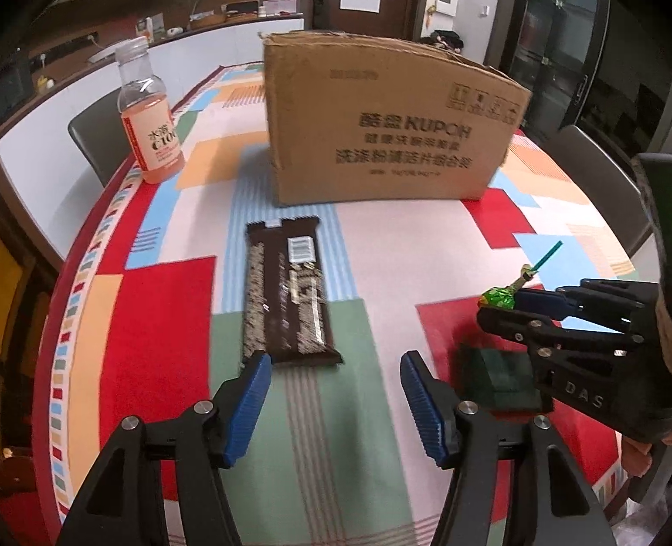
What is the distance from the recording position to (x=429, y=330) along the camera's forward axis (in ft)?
0.594

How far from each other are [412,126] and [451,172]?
73 millimetres

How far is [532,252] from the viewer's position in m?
0.240

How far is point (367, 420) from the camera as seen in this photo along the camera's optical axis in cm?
14.3

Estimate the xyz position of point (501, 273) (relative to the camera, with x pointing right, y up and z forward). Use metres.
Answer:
(0.155, 0.002, 0.218)

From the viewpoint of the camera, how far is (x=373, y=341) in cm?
17.4

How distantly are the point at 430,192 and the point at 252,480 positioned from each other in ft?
0.949

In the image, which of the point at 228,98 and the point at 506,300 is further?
the point at 228,98

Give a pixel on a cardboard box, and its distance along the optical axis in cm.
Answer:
(382, 122), 18.5 cm

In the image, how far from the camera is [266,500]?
0.357ft

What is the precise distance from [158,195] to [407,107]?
0.282m

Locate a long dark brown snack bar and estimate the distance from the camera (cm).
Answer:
(289,294), 17.4 cm

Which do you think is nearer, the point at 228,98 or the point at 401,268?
the point at 401,268

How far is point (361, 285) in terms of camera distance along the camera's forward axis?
0.656 feet

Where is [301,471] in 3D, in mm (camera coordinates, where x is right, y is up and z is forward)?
(-20, -113, 122)

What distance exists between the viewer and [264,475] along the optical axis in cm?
11.9

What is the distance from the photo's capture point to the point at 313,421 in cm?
14.1

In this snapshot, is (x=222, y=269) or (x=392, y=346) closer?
(x=392, y=346)

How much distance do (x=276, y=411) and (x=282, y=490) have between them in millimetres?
51
